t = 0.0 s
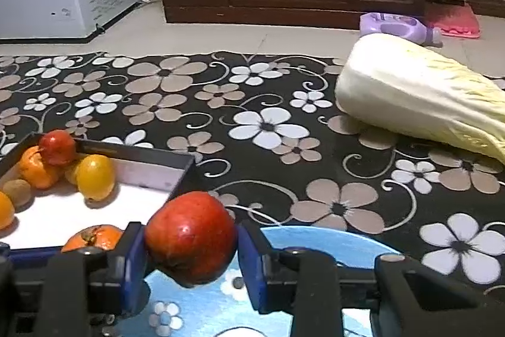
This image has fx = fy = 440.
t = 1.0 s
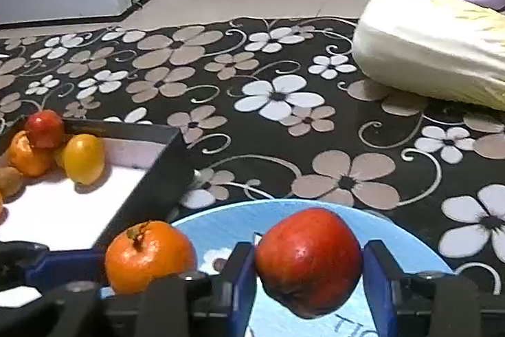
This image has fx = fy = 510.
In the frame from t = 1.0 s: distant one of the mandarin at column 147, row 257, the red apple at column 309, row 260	mandarin
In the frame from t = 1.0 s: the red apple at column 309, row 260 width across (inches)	1.2
